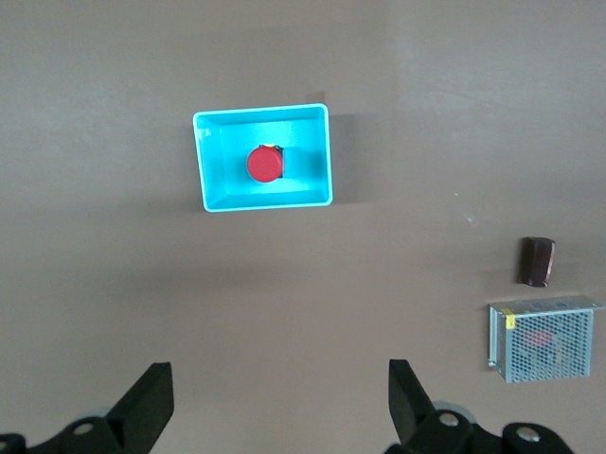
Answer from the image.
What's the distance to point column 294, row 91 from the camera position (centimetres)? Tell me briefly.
Point column 294, row 91 is at a depth of 44.7 centimetres.

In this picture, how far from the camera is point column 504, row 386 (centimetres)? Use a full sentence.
From the look of it, point column 504, row 386 is 53.5 centimetres from the camera.

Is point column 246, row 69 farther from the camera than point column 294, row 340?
No

